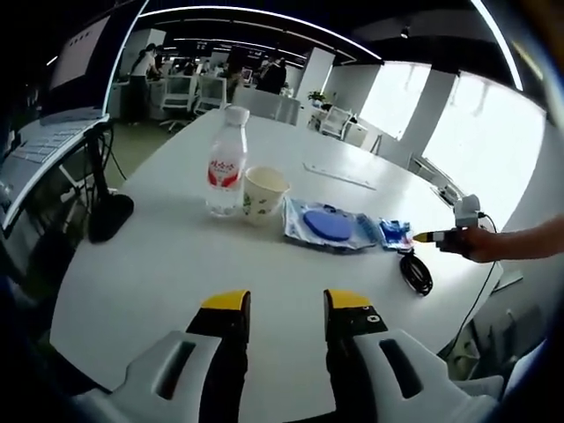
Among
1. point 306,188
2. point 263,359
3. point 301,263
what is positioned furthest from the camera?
point 306,188

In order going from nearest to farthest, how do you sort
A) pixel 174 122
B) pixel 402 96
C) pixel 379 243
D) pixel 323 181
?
pixel 379 243, pixel 323 181, pixel 174 122, pixel 402 96

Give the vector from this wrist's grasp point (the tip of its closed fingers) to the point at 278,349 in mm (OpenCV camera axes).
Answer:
(-7, 105, 42)

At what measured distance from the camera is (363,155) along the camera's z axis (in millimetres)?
1020

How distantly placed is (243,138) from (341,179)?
0.43 meters

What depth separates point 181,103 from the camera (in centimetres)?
201.3

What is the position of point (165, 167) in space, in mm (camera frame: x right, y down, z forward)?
(-278, -96, 350)

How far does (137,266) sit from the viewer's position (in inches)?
6.90

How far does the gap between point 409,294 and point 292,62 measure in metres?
6.63

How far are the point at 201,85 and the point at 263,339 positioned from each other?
275.2 cm

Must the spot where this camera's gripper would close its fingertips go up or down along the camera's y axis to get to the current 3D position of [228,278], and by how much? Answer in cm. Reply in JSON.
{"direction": "down", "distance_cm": 3.7}

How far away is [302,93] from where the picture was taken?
495.5 centimetres

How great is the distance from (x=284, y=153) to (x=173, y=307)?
1.804 ft

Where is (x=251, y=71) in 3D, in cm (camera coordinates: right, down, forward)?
(-63.1, -242.6, 256.6)

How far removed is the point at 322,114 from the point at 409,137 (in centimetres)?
164.7

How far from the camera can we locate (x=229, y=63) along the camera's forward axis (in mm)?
2391

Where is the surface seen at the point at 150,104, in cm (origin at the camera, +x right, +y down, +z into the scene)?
(-231.3, -178.1, 211.0)

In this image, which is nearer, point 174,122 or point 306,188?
point 306,188

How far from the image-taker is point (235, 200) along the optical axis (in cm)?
28.8

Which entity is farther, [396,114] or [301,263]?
[396,114]

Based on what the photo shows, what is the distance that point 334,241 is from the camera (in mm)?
330

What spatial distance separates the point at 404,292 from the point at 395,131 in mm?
3615

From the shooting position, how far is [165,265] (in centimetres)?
19.6

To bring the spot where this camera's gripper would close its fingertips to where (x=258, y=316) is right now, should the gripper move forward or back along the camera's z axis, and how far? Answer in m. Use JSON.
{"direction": "forward", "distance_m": 0.068}

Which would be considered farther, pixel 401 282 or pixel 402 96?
pixel 402 96

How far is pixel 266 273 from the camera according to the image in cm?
24.4

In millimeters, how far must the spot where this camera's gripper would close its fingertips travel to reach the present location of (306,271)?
152
